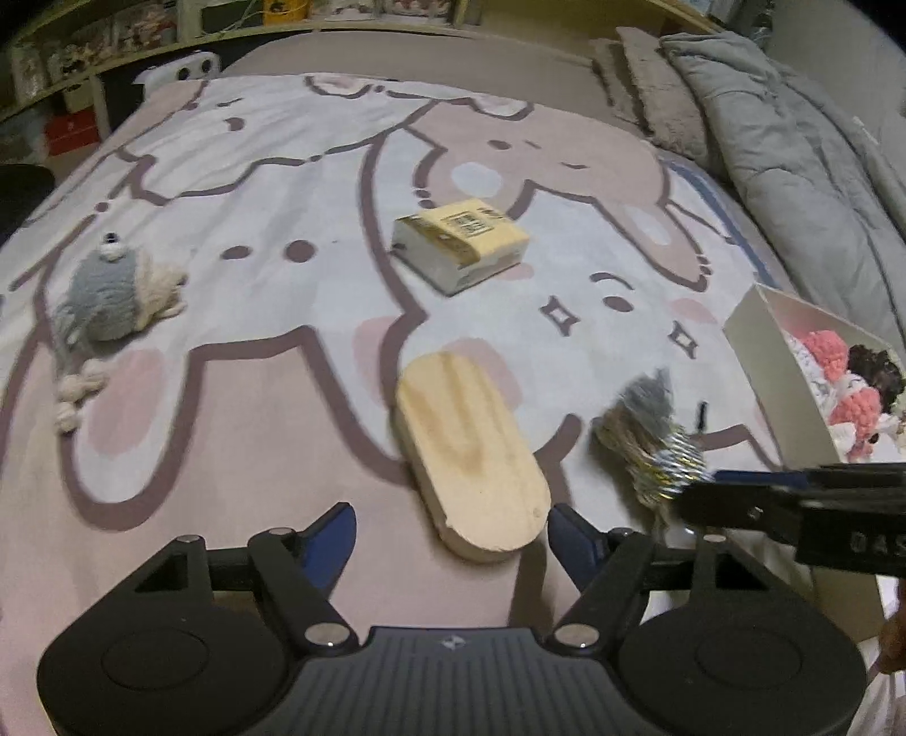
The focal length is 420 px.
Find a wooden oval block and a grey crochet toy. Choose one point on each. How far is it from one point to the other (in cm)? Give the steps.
Wooden oval block: pixel (486, 494), depth ≈ 15.7 cm
Grey crochet toy: pixel (114, 295), depth ≈ 14.9 cm
Gap across the image ≈ 19.6 cm
Depth gap = 15.7 − 14.9 = 0.8 cm
Distance = √(gap across the image² + depth gap²) = √(19.6² + 0.8²) = 19.6 cm
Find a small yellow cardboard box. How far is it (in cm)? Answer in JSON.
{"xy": [460, 244], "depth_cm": 22.9}
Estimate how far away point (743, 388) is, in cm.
25.9
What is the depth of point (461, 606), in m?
0.150
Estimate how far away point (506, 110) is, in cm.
43.1
